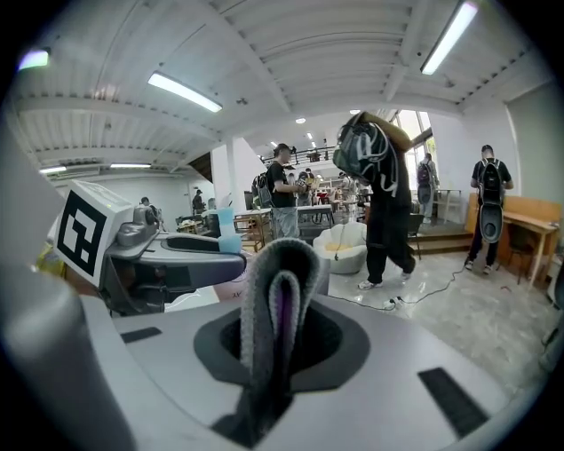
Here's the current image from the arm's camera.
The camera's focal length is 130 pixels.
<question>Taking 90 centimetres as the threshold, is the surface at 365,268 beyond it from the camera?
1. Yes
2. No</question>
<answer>1</answer>
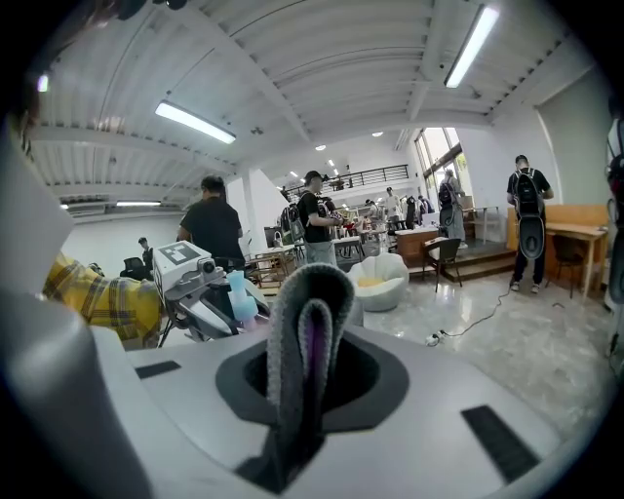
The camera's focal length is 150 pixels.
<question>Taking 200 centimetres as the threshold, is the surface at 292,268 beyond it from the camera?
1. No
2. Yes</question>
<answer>2</answer>
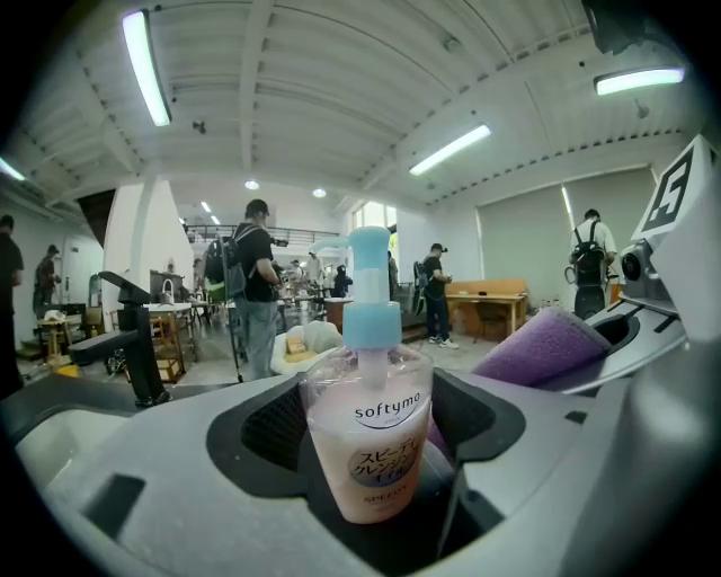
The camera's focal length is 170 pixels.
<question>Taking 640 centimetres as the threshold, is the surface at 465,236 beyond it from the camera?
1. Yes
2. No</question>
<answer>2</answer>
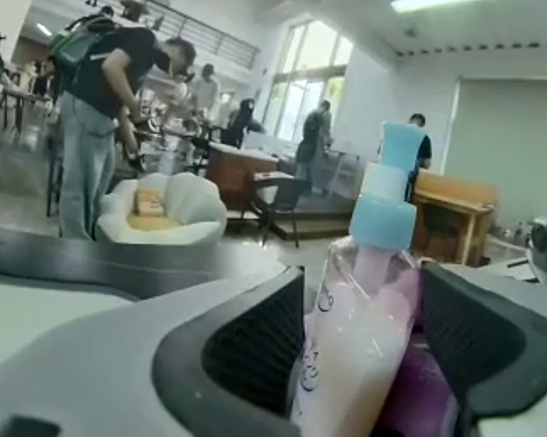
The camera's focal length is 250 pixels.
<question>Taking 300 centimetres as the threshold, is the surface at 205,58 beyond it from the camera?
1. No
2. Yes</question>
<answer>2</answer>
